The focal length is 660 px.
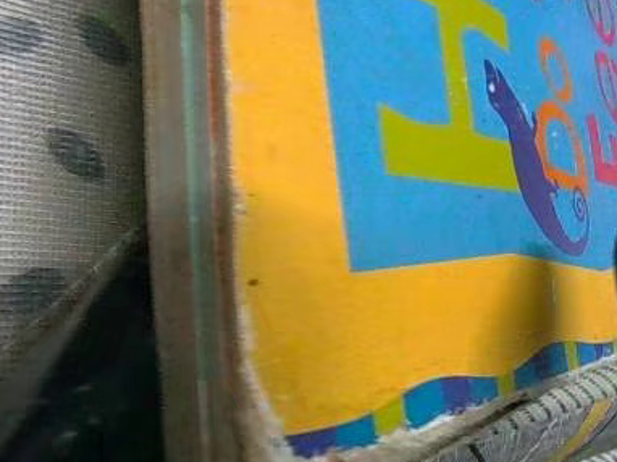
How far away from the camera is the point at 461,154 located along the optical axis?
96 millimetres

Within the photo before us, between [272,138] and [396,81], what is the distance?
26mm

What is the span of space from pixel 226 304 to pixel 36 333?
0.04 m

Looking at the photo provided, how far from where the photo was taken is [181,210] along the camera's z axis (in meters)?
0.07

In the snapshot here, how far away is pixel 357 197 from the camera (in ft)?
0.25

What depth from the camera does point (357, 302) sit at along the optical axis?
0.07m

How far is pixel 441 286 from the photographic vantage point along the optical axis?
0.09m

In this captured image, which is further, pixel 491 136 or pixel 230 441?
pixel 491 136

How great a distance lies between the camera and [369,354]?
74 millimetres

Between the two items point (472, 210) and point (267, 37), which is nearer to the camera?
point (267, 37)

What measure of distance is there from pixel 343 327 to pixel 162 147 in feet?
0.09

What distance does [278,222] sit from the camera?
0.07 meters

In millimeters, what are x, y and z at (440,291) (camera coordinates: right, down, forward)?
(17, 8, 85)

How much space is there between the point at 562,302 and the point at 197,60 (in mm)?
79

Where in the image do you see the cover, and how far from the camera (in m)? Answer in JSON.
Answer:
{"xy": [420, 107], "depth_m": 0.091}

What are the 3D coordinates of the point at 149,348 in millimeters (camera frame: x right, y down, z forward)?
(-16, 12, 69)

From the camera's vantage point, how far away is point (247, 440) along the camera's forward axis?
2.49 inches
